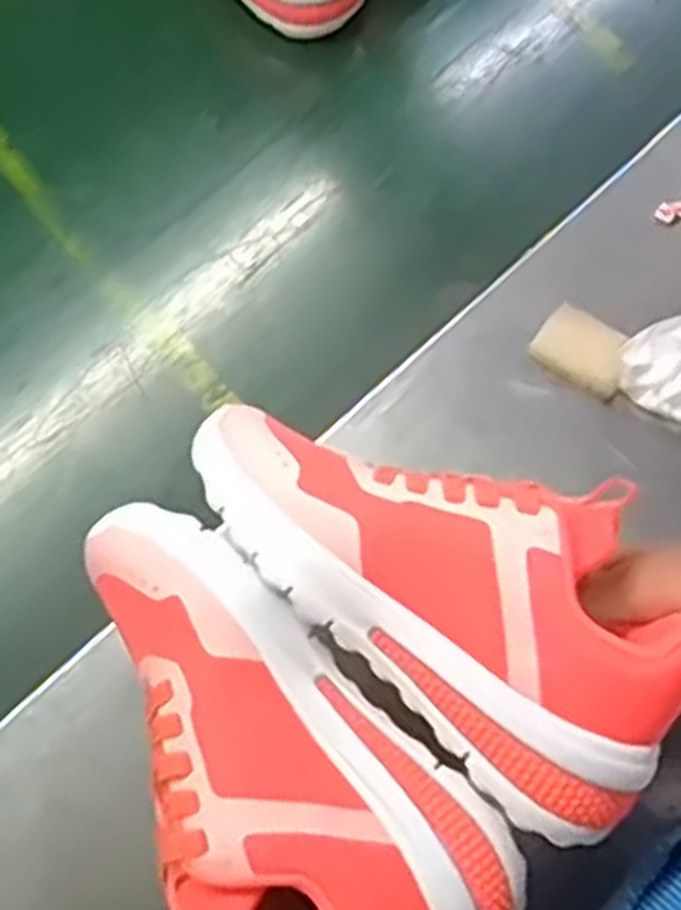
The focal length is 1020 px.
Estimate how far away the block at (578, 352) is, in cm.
58.3
